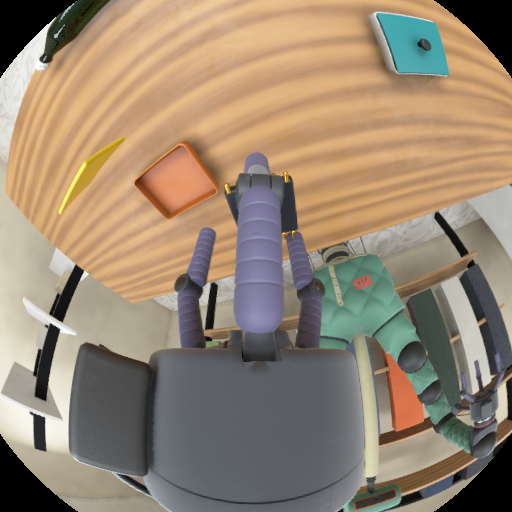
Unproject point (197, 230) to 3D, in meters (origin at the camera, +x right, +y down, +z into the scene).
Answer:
(-0.131, -0.057, 0.404)

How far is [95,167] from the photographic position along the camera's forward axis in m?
0.13

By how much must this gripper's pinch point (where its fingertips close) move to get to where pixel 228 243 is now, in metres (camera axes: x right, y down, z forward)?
(-0.062, -0.006, 0.309)

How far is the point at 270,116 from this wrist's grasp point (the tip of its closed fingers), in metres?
0.21

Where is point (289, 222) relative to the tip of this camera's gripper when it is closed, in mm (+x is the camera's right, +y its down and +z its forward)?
(26, 0, 2)

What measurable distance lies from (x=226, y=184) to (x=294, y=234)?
62 millimetres

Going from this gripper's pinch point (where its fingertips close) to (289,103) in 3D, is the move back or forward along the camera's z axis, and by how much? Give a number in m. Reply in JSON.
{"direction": "forward", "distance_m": 0.080}

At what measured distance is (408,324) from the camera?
47.1 cm

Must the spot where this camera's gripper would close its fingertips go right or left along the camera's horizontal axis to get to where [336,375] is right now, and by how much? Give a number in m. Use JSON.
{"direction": "right", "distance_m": 0.022}

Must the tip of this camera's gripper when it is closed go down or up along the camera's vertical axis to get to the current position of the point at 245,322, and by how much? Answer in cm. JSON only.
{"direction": "down", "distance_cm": 4.0}

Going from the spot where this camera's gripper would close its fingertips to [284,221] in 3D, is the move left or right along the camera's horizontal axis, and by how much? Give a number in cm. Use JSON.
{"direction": "right", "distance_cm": 2.3}

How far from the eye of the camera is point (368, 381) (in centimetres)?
49.5

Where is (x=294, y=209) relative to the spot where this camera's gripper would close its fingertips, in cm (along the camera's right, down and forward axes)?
(2.8, -0.8, -0.6)

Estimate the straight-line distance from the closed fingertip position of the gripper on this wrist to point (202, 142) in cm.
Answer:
22.0

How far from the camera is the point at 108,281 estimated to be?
58.6 cm

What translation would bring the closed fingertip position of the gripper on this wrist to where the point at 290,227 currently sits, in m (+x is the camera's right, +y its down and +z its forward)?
(0.028, 0.003, 0.006)

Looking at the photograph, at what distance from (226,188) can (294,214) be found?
49mm

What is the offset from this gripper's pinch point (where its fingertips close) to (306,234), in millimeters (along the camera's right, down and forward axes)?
(118, -26, 288)

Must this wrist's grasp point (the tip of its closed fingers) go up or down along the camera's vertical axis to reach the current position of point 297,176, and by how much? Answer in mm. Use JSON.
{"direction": "up", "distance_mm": 118}

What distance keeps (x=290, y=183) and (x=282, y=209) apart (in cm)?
2.0
